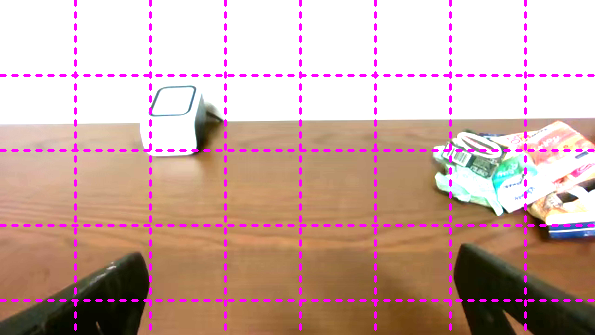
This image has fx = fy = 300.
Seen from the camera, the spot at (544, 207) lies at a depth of 34 centimeters.
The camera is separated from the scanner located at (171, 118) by 48 centimeters.
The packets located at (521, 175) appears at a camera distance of 36 centimeters.
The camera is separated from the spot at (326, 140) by 54 centimeters.
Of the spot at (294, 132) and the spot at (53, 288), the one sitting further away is the spot at (294, 132).
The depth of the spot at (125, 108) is 62 centimeters.
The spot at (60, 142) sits 57 centimeters from the camera.
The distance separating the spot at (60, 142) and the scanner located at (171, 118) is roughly 26 centimeters.
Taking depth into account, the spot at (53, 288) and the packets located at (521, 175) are 52 centimeters apart.
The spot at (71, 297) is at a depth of 6 centimeters.
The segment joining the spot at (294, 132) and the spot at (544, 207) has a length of 38 centimeters.
